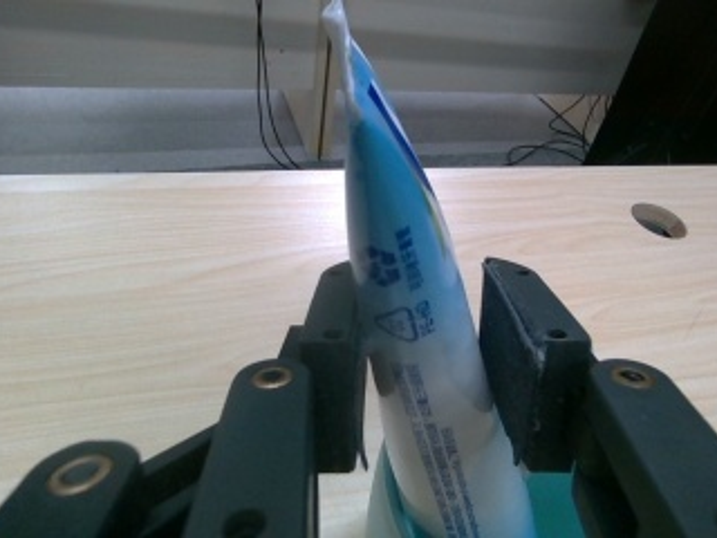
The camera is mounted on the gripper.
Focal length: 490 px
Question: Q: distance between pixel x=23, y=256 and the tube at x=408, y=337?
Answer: 0.300 metres

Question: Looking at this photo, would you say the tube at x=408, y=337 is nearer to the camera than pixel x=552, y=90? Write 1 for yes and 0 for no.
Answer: 1

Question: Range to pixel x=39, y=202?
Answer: 0.332 metres

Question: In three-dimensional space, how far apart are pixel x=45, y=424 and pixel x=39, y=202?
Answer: 0.172 metres

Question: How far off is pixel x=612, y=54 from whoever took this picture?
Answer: 1.664 metres

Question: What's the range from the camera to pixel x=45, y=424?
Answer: 0.226 metres

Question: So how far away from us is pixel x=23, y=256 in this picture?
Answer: 0.296 metres

